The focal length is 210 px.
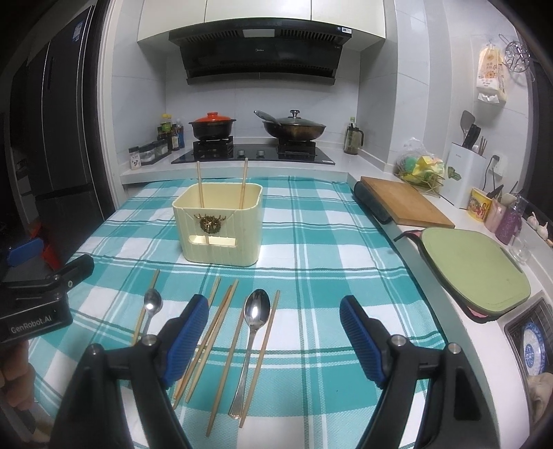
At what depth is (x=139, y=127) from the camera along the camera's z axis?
85.0cm

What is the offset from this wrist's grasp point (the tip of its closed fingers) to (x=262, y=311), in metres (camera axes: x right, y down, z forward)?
(-0.017, 0.072, 0.177)

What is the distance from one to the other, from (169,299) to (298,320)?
0.726 feet

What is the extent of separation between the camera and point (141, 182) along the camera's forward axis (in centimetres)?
80.4

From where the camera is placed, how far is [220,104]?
3.668ft

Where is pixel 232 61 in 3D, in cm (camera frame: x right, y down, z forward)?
(-22.1, -97.4, 84.8)

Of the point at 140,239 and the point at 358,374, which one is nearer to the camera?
the point at 358,374

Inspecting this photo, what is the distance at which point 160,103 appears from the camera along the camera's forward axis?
99.8 cm

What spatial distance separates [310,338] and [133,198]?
774mm

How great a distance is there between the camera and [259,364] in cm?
24.7

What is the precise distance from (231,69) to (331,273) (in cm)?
120.8

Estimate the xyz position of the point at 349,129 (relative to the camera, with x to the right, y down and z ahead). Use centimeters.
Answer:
(46.3, -66.4, 110.1)

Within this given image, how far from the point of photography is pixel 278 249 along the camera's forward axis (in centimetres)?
45.8

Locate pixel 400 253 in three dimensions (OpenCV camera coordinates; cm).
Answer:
(29.5, 3.4, 42.9)

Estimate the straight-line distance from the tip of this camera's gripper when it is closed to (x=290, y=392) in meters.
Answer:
0.18

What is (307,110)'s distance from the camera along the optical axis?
3.744 feet

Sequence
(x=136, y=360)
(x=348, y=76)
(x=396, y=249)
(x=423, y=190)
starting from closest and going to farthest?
(x=136, y=360) < (x=396, y=249) < (x=423, y=190) < (x=348, y=76)

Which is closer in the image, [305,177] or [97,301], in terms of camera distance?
[97,301]

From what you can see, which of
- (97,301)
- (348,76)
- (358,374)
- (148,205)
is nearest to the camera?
(358,374)

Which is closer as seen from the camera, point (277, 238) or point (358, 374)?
point (358, 374)

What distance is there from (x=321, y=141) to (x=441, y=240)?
3.584 feet

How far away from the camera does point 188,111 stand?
112.5 cm

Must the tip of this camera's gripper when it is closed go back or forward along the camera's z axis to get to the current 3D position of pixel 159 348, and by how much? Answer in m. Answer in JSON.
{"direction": "back", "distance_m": 0.059}

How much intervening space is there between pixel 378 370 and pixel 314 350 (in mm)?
231

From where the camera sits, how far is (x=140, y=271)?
14.82 inches

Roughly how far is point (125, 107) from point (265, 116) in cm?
70.2

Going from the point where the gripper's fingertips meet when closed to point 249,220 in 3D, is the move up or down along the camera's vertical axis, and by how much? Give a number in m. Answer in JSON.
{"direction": "up", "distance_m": 0.068}
